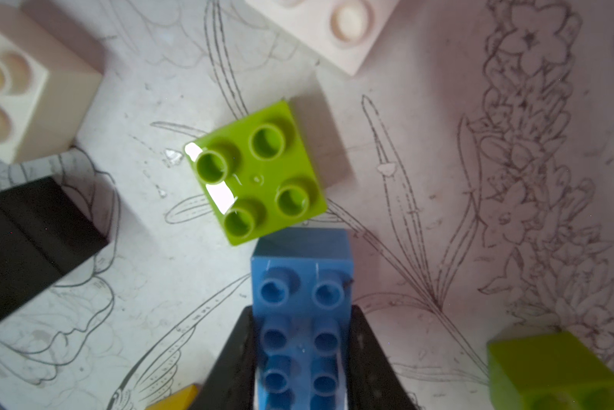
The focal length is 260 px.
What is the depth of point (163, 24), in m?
0.082
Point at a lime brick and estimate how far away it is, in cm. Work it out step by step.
Position in the image: (249, 161)
Opposite edges: (208, 199), (307, 154)
Apparent size = sqrt((307 - 208)^2 + (199 - 154)^2) = 109 px
True size: about 3.0 cm
Distance = focal length * true size / apparent size = 260 * 3.0 / 109 = 7.2 cm
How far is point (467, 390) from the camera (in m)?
0.113
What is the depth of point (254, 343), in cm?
8.2
